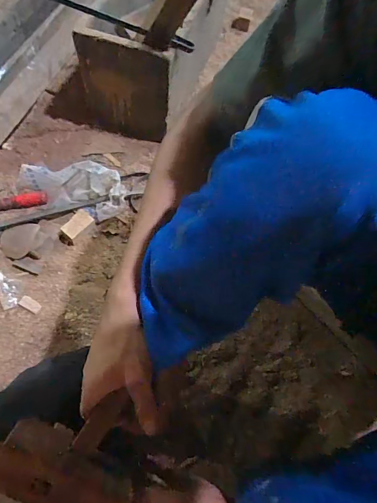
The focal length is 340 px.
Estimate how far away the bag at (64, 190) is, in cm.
67.1
